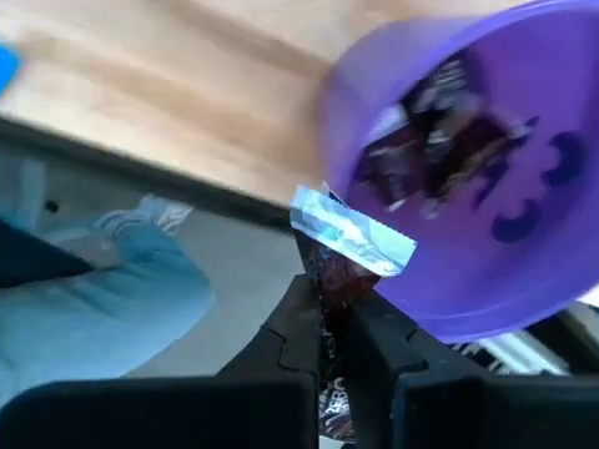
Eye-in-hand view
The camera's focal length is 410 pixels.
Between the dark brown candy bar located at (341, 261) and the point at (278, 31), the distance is 16.9 centimeters.
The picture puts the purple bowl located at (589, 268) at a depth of 19.0 centimeters.
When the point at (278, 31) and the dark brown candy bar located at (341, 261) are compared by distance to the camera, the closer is the dark brown candy bar located at (341, 261).
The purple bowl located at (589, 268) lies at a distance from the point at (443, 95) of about 11.3 centimeters.
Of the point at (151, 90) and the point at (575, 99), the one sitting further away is the point at (151, 90).
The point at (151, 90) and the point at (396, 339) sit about 20.3 centimeters from each other.
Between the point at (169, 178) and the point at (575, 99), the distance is 22.1 centimeters.
